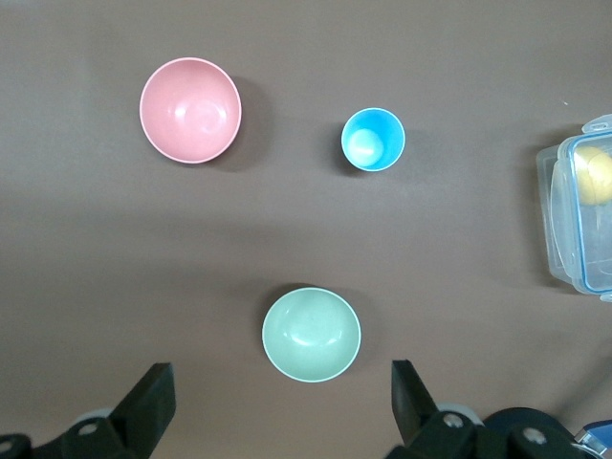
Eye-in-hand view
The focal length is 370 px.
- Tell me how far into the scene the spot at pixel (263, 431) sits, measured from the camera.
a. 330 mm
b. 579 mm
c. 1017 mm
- b. 579 mm
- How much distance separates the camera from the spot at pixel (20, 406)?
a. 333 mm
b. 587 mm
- b. 587 mm
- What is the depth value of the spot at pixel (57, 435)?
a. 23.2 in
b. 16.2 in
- a. 23.2 in
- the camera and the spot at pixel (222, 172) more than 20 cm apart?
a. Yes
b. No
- a. Yes
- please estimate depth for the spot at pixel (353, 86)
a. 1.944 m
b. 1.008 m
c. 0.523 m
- c. 0.523 m
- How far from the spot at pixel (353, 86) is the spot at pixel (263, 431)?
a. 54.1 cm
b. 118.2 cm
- a. 54.1 cm
